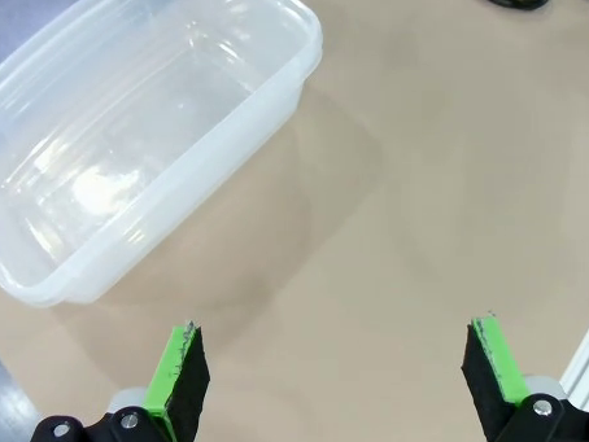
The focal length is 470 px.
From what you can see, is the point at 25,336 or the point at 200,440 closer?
the point at 200,440

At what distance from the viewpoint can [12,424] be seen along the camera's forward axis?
119.0 centimetres

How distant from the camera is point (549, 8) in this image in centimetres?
54.2

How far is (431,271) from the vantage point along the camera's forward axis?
1.363 ft

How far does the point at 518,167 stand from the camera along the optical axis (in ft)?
1.49

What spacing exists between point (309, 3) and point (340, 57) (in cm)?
9.3

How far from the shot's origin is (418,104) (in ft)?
1.57

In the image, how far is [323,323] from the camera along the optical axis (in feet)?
1.31

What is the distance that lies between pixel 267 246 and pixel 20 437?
4.273ft

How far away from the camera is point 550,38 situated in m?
0.52

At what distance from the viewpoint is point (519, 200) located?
0.44 m

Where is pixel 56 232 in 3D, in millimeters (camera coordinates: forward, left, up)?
(413, 229, -13)

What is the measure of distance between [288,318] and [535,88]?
38.7 cm

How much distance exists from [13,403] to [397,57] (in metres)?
1.44

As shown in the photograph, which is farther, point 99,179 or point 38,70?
point 99,179

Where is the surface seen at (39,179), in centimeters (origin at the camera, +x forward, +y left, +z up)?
(42.9, 26.0, 3.9)

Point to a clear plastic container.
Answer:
(301, 13)

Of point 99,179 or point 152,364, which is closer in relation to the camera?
point 152,364
